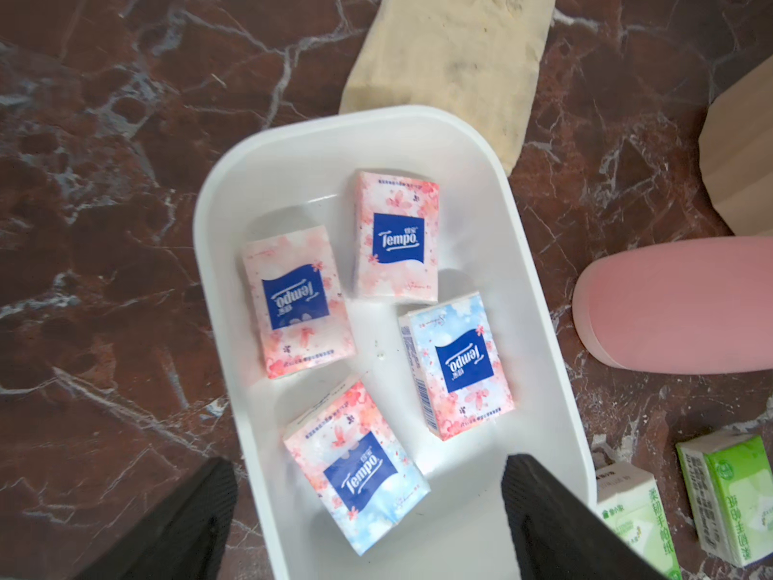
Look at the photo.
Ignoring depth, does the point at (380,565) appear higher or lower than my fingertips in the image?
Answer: lower
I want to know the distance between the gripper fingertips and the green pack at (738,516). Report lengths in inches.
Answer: 12.3
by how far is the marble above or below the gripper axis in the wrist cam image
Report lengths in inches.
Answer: 3.6 up
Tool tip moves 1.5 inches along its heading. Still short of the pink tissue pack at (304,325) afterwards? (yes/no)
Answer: yes
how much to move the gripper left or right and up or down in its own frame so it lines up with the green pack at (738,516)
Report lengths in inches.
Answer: 10.4 right, 6.0 down
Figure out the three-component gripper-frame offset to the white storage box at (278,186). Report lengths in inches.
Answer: 2.1 left, 2.0 up, 5.3 forward
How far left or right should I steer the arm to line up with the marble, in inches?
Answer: 7.2 left
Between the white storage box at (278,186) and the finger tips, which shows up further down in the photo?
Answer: the finger tips
